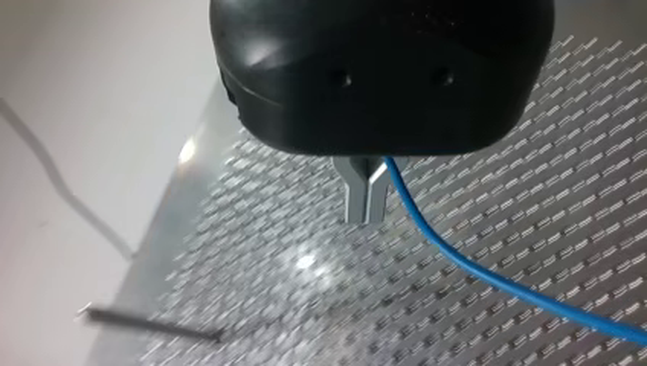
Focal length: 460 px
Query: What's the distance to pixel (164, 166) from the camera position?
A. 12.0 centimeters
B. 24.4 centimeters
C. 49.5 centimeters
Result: C
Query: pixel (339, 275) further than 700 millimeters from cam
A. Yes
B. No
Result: B
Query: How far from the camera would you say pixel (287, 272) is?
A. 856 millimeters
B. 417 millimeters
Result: B
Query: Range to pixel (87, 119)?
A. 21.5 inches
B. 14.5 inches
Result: A
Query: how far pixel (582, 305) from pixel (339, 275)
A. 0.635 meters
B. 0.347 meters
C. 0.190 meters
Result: C
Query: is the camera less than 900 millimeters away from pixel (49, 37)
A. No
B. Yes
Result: B
